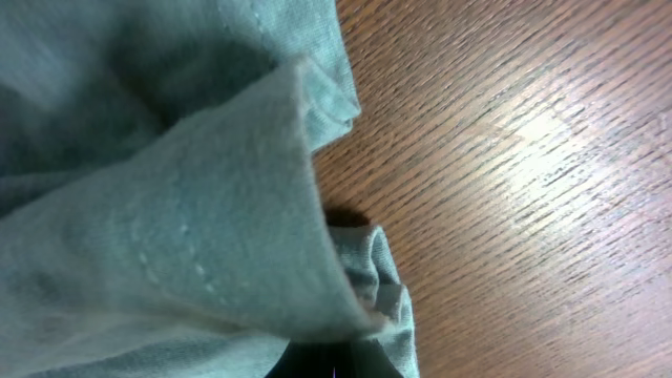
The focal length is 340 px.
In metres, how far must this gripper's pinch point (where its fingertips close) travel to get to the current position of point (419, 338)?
0.031

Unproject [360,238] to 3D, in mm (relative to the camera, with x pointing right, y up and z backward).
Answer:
(7, -13, -86)

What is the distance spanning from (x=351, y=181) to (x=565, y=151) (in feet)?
0.175

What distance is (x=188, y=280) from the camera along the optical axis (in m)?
0.070

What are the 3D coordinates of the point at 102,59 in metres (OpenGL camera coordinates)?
(-0.048, 0.027, -0.070)

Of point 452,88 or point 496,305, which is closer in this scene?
point 452,88

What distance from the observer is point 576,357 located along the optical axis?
11.2cm

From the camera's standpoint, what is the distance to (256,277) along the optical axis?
0.068m

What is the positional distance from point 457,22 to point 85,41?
0.076 meters

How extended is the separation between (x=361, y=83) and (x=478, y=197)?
0.137ft

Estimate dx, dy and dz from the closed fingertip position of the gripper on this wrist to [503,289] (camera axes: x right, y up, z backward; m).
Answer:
(0.050, 0.005, -0.004)

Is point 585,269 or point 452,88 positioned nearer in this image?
point 452,88

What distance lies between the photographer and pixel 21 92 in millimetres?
71

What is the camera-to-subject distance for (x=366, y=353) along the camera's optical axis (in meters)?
0.061

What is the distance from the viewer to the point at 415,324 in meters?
0.102

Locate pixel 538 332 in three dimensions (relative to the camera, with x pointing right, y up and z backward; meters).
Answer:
(0.065, -0.045, -0.106)

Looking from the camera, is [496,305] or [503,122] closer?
[503,122]

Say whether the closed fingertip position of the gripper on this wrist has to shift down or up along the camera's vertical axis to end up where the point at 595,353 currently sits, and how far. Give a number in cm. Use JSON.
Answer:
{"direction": "down", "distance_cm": 2.0}

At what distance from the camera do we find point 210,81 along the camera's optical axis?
0.237 ft

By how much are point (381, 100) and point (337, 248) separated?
37 mm

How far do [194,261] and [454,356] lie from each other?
3.42 inches

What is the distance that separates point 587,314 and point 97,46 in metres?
0.148

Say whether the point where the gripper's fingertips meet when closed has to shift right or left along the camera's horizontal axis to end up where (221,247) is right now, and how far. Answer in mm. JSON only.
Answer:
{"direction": "left", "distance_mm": 22}

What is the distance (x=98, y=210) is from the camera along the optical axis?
0.070 m

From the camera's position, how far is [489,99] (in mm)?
77
